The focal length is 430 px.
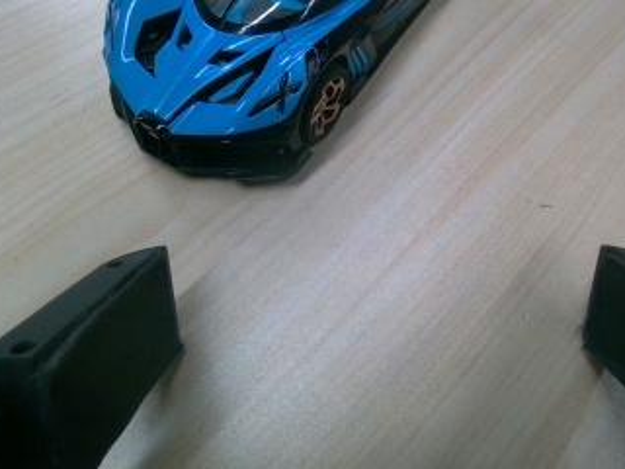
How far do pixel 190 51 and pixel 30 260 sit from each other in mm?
67

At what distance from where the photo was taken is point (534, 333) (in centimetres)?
9.6

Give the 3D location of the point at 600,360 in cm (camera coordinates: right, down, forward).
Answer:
(6.3, 2.8, 8.8)

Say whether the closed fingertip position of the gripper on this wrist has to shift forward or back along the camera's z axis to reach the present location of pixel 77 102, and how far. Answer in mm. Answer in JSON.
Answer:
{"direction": "forward", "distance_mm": 22}

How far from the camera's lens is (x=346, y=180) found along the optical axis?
0.117 meters

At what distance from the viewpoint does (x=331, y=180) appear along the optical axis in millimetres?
117

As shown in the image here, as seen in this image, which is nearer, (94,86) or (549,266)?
(549,266)

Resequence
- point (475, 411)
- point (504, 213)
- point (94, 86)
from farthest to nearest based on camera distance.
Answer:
point (94, 86)
point (504, 213)
point (475, 411)

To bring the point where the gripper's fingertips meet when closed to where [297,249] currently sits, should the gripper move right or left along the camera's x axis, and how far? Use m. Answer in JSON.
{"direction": "left", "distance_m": 0.020}

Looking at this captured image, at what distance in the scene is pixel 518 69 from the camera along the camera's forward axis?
134 millimetres

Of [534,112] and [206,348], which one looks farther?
[534,112]

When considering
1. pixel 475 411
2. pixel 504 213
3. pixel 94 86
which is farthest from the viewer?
pixel 94 86

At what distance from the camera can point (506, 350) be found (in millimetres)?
94

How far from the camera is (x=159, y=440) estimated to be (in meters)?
0.090

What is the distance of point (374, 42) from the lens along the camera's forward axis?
123mm

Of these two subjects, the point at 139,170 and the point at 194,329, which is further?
the point at 139,170

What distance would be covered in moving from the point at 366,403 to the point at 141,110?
8.9 cm

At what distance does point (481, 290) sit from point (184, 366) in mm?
72

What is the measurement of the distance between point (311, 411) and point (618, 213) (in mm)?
95

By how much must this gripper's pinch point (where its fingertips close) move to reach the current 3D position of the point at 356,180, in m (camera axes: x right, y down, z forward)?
(-0.004, -0.022, 0.004)

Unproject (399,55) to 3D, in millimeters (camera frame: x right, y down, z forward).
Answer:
(29, -59, 138)

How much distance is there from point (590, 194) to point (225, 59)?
104mm

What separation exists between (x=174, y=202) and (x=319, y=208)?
3.9 cm

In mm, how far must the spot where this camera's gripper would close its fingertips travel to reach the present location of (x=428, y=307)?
20

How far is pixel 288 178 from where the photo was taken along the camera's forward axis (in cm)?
11.8

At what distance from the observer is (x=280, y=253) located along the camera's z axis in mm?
108

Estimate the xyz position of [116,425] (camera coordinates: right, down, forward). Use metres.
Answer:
(-0.031, 0.030, 0.068)
